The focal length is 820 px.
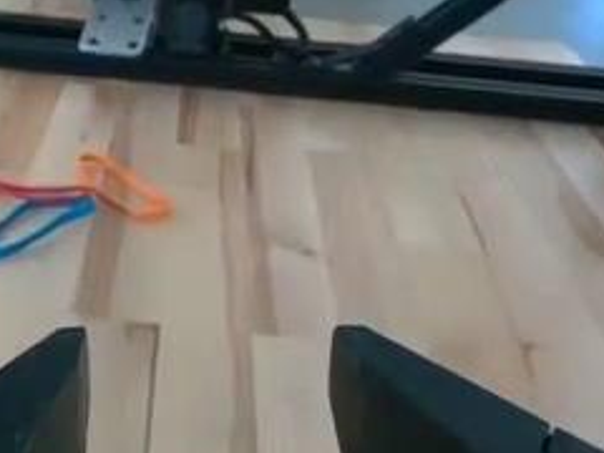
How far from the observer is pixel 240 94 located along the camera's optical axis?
0.619 metres

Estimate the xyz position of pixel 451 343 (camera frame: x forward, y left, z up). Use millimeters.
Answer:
(416, -69, -57)

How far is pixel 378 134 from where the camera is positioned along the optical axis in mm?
600

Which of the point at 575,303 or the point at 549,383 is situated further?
the point at 575,303

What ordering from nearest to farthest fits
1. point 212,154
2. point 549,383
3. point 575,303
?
point 549,383
point 575,303
point 212,154

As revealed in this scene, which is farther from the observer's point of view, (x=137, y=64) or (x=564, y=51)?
(x=564, y=51)

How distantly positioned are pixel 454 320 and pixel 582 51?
0.418m

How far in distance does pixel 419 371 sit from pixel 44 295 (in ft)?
1.063

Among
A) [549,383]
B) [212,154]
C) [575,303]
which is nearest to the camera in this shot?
[549,383]

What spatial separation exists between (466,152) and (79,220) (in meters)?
0.286

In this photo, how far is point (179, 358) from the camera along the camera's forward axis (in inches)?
14.52

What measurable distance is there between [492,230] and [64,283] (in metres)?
0.258

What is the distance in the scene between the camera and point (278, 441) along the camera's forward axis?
34.1 centimetres

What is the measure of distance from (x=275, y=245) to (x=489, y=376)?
0.130 m

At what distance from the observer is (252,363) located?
14.78 inches

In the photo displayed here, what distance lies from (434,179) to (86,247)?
24.0 cm

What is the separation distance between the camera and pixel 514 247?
1.646 feet

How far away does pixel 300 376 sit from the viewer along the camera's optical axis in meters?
0.375

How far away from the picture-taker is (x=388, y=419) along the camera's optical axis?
91 mm

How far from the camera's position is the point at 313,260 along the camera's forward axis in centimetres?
45.5

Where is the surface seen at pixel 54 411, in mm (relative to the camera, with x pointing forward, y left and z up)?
(76, 24, -18)

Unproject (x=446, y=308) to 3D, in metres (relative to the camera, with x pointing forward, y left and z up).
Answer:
(0.439, -0.071, -0.042)
